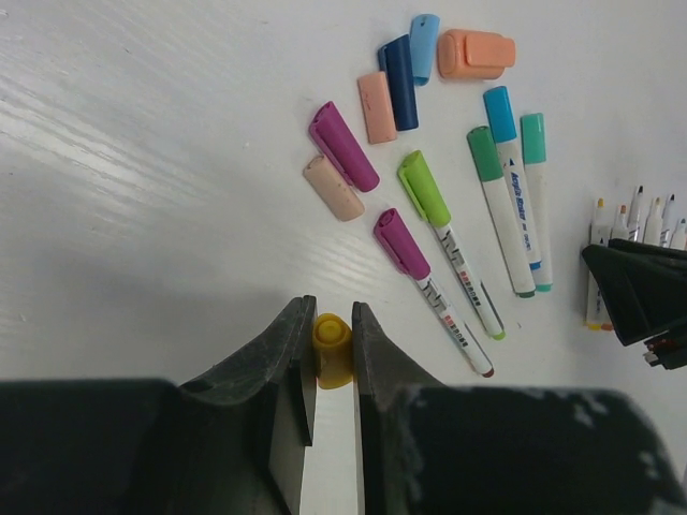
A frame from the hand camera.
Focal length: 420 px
hmm, the green-capped pen @ [415, 177]... left of my hand or right?
Right
Is the gripper currently to the right of the blue cap @ [497, 102], so that it must move left?
No
Along the line the hand is pointing, how far ahead of the fingertips does the blue cap @ [497, 102] lie? Report lengths in inches.
5.5 inches
Along the line the hand is pointing, how far ahead of the fingertips does the green-capped pen @ [415, 177] lie? Report lengths in inches.
3.2 inches
distance from fingertips to the yellow cap @ [333, 335]? Report lengths in inches.
0.8 inches
